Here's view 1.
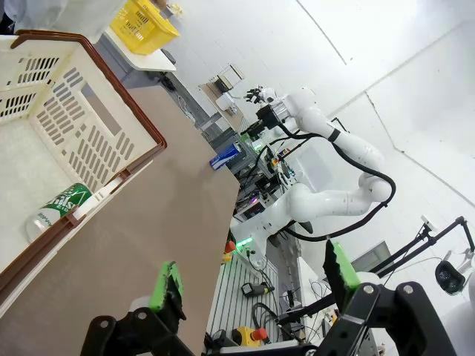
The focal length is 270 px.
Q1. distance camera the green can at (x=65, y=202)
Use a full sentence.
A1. The z-distance from the camera to the green can at (x=65, y=202) is 0.35 metres.

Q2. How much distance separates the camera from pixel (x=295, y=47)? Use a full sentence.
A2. Pixel (x=295, y=47) has a depth from the camera of 3.84 metres.

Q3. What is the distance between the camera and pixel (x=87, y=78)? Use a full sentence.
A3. From the lens, pixel (x=87, y=78) is about 0.37 metres away.

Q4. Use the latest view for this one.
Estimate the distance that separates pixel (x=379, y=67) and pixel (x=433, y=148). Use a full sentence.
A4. The Euclidean distance from pixel (x=379, y=67) to pixel (x=433, y=148) measures 1.58 metres.

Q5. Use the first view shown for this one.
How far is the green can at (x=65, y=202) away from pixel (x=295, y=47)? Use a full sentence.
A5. A straight line from the green can at (x=65, y=202) to pixel (x=295, y=47) would be 4.28 metres long.

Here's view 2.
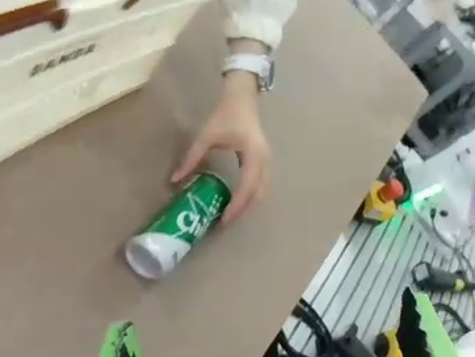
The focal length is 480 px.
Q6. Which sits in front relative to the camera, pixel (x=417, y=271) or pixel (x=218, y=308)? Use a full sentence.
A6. Of pixel (x=417, y=271) and pixel (x=218, y=308), the lower depth value goes to pixel (x=218, y=308).

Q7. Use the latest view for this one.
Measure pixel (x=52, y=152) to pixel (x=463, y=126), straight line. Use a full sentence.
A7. The real-world distance between pixel (x=52, y=152) and pixel (x=463, y=126) is approximately 2.84 metres.

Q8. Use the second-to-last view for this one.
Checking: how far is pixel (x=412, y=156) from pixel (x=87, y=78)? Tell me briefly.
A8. Straight-line distance, pixel (x=412, y=156) to pixel (x=87, y=78): 4.62 metres.

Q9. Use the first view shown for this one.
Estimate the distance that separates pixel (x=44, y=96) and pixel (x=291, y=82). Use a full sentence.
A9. The actual distance between pixel (x=44, y=96) and pixel (x=291, y=82) is close to 4.19 metres.

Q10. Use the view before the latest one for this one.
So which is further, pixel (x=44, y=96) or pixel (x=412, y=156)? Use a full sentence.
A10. As for pixel (x=44, y=96) and pixel (x=412, y=156), the farther away is pixel (x=412, y=156).

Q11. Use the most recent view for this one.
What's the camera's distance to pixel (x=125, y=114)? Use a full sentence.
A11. The distance between the camera and pixel (x=125, y=114) comes out to 0.56 metres.

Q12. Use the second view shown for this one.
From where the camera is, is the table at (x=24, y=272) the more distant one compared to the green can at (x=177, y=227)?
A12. no

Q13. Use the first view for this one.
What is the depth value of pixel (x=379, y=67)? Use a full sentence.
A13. Pixel (x=379, y=67) sits 3.74 metres from the camera.

